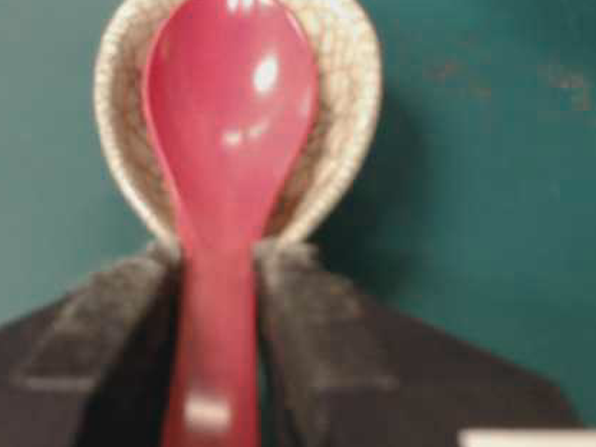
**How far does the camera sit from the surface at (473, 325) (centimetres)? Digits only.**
21.2

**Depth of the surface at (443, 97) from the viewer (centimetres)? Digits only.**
25.0

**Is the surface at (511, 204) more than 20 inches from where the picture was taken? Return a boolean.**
false

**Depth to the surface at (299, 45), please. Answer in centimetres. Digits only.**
21.3

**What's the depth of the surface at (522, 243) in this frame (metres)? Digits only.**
0.225

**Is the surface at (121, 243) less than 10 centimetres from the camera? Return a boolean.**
false

